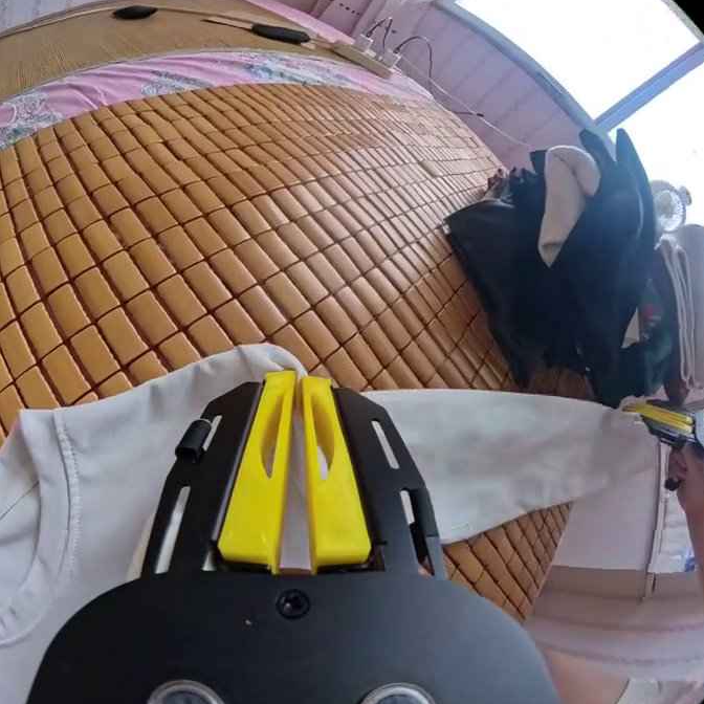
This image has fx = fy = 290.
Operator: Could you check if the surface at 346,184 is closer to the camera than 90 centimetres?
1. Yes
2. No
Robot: 1.
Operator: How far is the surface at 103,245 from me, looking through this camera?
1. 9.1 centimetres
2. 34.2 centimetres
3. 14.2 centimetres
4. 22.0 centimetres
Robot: 4.
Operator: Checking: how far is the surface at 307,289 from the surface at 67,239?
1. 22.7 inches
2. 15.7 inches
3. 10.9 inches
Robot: 3.
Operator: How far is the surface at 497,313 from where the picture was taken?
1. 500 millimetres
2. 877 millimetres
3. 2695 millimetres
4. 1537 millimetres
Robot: 1.
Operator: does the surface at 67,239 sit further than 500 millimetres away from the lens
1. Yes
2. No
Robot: 2.
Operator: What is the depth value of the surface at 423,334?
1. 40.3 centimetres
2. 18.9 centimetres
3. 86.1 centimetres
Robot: 1.
